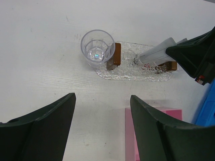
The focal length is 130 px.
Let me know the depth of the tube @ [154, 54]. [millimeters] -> Roughly 305 mm.
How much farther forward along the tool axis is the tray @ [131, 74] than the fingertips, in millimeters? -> Roughly 208 mm.
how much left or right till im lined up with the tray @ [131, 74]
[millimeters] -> Right 81 mm.
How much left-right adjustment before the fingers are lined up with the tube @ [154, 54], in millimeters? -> Right 114 mm.
